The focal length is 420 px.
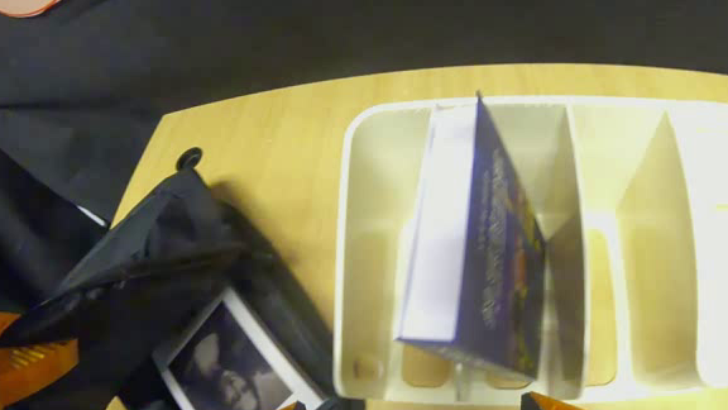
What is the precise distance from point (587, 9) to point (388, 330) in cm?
47.9

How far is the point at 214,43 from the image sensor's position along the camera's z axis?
506 millimetres

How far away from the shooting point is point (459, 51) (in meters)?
0.514

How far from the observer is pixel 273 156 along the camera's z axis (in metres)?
0.570

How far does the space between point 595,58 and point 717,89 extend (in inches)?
9.55

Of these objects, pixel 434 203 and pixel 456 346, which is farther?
pixel 434 203

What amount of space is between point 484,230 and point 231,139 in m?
0.519

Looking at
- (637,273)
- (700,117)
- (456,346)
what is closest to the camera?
(456,346)

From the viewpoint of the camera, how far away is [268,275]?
0.406 meters

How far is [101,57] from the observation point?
50.1 centimetres

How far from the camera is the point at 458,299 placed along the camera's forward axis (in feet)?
0.505

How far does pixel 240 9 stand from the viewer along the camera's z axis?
1.449 feet

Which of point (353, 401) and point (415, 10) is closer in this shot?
point (353, 401)

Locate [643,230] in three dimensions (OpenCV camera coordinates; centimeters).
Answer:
(25.0, 2.1, 30.2)

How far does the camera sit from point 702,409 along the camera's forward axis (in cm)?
24.8

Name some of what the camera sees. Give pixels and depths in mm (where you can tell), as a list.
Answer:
- white plastic bookshelf (722,242)
- grey picture book (236,381): 354 mm
- blue book (475,261): 177 mm

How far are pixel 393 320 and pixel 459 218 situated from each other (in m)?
0.252

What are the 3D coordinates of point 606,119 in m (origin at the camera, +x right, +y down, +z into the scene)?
(0.182, -0.079, 0.265)
